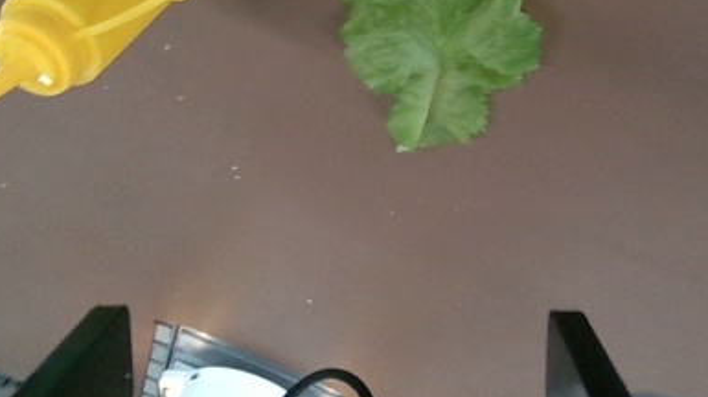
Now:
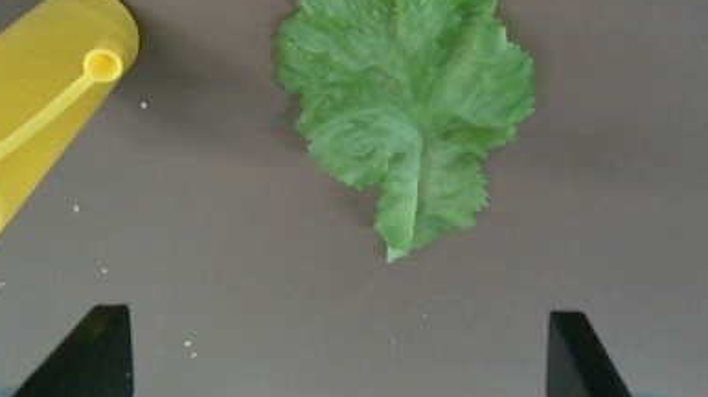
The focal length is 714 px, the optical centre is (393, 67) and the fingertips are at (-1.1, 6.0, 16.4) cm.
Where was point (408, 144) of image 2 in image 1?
[426, 68]
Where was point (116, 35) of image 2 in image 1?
out of view
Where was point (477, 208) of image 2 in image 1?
[475, 131]
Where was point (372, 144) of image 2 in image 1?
[395, 62]
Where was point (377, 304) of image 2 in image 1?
[384, 181]
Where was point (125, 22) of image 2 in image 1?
out of view
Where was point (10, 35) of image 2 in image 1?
out of view
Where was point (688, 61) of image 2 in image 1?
[685, 61]
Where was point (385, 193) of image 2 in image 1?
[399, 102]
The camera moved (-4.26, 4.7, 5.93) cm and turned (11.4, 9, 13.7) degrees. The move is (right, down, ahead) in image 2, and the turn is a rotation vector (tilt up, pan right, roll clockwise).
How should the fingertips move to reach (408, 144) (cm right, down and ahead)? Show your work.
Same point in image 1: (426, 68)
Lens distortion: small
With the camera's turn undone = (426, 68) rotated by (-11.4, -9, -13.7) degrees = (330, 217)
Shift in x = 330 - 408 = -78 px
Pixels from centre = 330 - 393 = -63 px
Depth = (focal length * move right - pixels from centre * move ahead) / shift = (714 * (-4.26) - (-63) * 5.93) / (-78) = (-3041.64 - (-373.59)) / (-78) = -2668.05 / (-78) = 34.2 cm
Right of the camera = (x - centre x) * depth / focal length = (408 - 393) * 34.2 / 714 = 0.7 cm
Down from the camera = (y - centre y) * depth / focal length = (144 - 67) * 34.2 / 714 = 3.7 cm
Offset = (right, down, depth) - fingertips = (0.7, 3.7, 34.2) - (-1.1, 6.0, 16.4) = (1.8, -2.3, 17.8) cm
If I closed now, would that point be between the fingertips? no
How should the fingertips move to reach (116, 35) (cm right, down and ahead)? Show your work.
Same point in image 1: out of view, so can't triangulate
Depth by eye: about 30.7 cm
Right of the camera = (x - centre x) * depth / focal length = (116 - 393) * 30.7 / 714 = -11.9 cm
Down from the camera = (y - centre y) * depth / focal length = (35 - 67) * 30.7 / 714 = -1.4 cm
Offset = (right, down, depth) - fingertips = (-11.9, -1.4, 30.7) - (-1.1, 6.0, 16.4) = (-10.8, -7.4, 14.3) cm
If I closed now, would that point be between the fingertips? no
